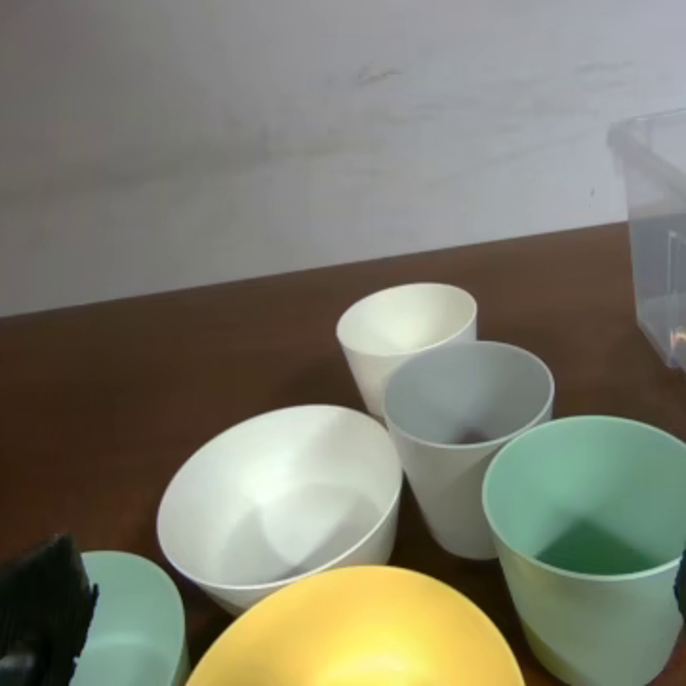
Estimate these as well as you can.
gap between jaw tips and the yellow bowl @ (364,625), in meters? The distance separating the yellow bowl @ (364,625) from the fingertips is 0.169 m.
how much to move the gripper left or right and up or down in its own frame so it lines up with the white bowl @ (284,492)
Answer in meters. To line the gripper up with the white bowl @ (284,492) in its own frame, it should move 0.061 m left and 0.161 m down.
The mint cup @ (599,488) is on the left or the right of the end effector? To center on the mint cup @ (599,488), the arm must translate right.
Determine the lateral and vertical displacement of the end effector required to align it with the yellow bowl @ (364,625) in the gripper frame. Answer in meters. The in-plane displacement from the gripper axis to the yellow bowl @ (364,625) amounts to 0.010 m left and 0.136 m down.
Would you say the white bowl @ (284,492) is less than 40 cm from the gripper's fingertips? Yes
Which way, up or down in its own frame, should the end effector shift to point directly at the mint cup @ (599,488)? To aim directly at the mint cup @ (599,488), the end effector must shift, in its own frame, down.
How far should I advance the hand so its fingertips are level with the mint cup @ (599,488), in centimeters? Only counting the approach direction, the mint cup @ (599,488) is forward of the fingertip plane by 13.2 cm.
